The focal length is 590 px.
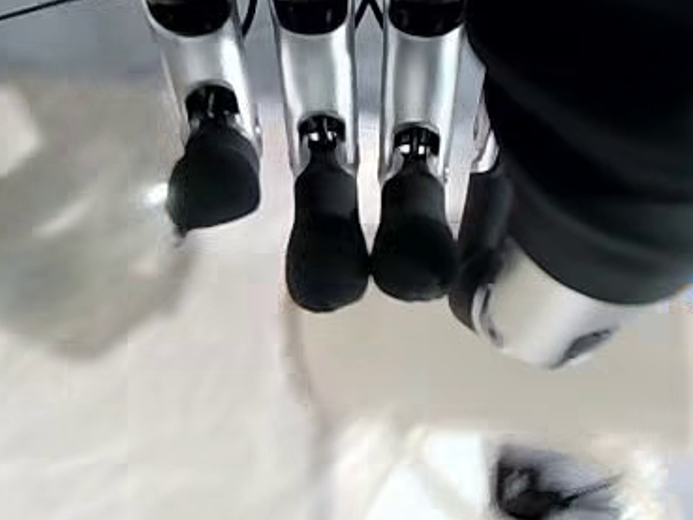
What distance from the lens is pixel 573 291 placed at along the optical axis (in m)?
0.091

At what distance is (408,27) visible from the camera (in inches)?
4.73

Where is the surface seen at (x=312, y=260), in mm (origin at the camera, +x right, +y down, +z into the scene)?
(-7, 0, 124)

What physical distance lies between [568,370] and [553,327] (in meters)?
0.129

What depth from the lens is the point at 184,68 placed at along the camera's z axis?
12.1cm

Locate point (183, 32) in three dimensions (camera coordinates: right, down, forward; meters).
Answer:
(-0.034, -0.048, 0.123)

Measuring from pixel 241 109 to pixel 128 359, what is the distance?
11.4 cm

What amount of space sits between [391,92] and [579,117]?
0.249 feet

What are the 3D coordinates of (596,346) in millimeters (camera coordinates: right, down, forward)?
(48, 17, 111)

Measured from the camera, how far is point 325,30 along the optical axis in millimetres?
128

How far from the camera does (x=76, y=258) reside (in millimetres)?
191

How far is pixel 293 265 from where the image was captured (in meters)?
0.126

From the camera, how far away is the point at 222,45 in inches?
4.90

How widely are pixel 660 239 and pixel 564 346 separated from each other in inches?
1.73

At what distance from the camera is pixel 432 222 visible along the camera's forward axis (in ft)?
0.412

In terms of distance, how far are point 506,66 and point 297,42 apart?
0.261ft

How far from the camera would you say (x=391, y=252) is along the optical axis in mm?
122
